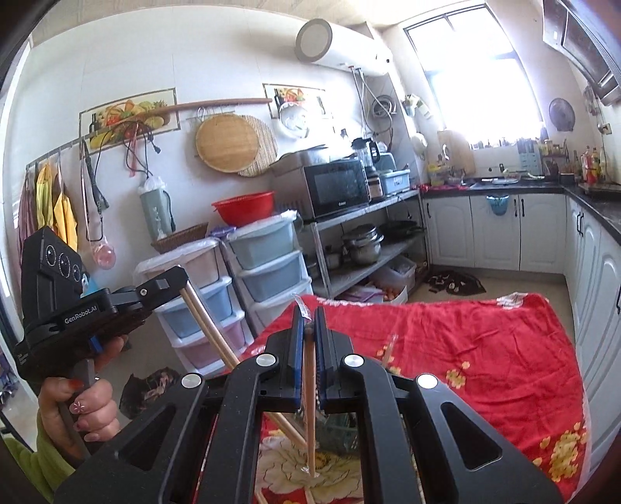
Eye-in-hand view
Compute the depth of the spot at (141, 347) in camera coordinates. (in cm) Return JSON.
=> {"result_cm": 90.9}
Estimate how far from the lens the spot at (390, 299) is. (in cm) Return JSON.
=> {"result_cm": 141.2}
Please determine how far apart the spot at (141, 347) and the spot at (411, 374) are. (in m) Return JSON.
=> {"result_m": 1.178}
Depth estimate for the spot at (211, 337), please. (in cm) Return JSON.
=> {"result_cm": 19.0}
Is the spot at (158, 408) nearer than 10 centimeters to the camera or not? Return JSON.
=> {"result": true}
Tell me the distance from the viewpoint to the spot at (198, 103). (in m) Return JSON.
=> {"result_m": 1.022}
